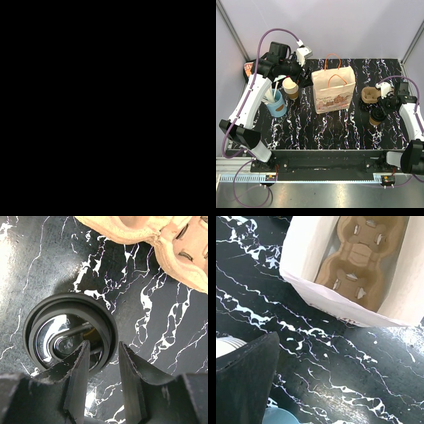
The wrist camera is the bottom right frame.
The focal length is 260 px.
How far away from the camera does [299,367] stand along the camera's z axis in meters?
0.460

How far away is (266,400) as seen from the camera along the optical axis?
13.4cm

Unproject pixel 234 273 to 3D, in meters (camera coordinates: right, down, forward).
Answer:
(-0.149, -0.082, 0.473)

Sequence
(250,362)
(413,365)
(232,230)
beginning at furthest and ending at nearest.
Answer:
(232,230)
(413,365)
(250,362)

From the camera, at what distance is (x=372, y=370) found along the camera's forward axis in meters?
0.451

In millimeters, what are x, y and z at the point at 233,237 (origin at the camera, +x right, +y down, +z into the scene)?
(-152, -148, 475)

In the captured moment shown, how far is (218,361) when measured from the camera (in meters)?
0.105

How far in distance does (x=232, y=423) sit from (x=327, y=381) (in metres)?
0.366

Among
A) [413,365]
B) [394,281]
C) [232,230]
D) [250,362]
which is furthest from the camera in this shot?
[232,230]

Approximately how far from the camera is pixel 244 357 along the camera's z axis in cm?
10.9

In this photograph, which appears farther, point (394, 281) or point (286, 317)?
point (286, 317)

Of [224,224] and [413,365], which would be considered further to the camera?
[224,224]

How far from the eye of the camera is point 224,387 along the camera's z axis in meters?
0.092

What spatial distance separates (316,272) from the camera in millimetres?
412

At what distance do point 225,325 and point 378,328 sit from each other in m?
0.266

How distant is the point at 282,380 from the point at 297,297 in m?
0.145

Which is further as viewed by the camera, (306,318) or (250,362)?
(306,318)

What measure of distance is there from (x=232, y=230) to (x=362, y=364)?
1.090 feet

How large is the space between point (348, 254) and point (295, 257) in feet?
0.710

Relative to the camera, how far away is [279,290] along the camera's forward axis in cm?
46.7

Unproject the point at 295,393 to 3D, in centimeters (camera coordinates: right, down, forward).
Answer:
(-4.1, 12.6, 45.9)

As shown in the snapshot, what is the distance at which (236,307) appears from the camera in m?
0.471
